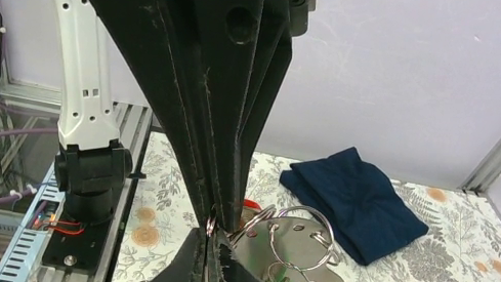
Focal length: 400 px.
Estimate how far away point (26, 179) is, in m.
0.623
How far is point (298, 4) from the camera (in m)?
0.139
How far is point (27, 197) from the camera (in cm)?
58.4
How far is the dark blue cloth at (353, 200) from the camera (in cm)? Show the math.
Real span ~ 20.7 cm
Opposite edges: (316, 161), (399, 248)
Span in pixels = sqrt((399 - 316)**2 + (248 - 161)**2) = 120 px
Depth = focal length * real span / span in pixels = 400 * 20.7 / 120 = 69.0 cm
